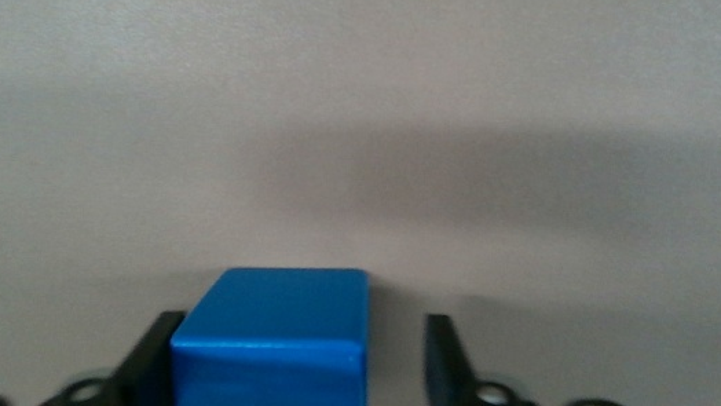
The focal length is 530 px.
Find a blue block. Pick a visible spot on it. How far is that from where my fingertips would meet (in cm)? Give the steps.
Where the fingertips would meet: at (311, 337), depth ≈ 16.4 cm
Blue block: at (270, 348), depth ≈ 12.8 cm
Ahead = object depth - fingertip depth = 12.8 - 16.4 = -3.6 cm
Right of the fingertips ≈ -0.8 cm
Down from the fingertips ≈ -1.0 cm
Distance = sqrt(ahead^2 + right^2 + down^2) = sqrt((-3.6)^2 + (-0.8)^2 + (-1.0)^2) = 3.8 cm
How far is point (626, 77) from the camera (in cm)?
16.3
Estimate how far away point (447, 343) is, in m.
0.133
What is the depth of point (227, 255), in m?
0.177
